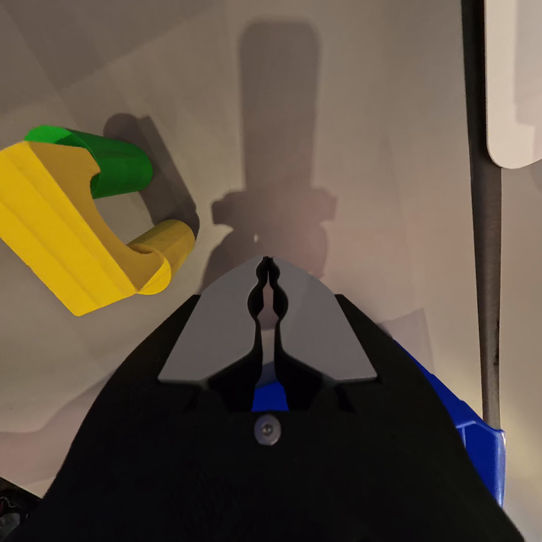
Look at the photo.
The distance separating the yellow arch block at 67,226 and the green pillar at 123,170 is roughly 2.2 inches.
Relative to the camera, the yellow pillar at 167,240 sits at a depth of 5.3 inches.
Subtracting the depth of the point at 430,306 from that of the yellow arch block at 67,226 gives -5.7 inches.
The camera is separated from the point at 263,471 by 1.7 inches.
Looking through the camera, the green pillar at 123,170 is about 4.8 inches away.
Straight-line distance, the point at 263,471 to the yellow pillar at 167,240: 4.9 inches.
